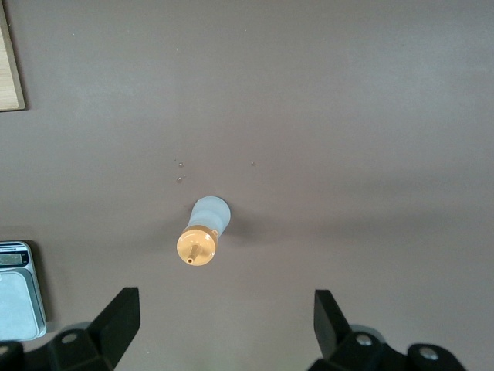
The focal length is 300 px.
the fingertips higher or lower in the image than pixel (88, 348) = higher
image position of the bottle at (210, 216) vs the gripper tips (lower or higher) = higher
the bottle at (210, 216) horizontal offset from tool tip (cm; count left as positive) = 4.6
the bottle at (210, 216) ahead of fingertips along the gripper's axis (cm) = 30.0
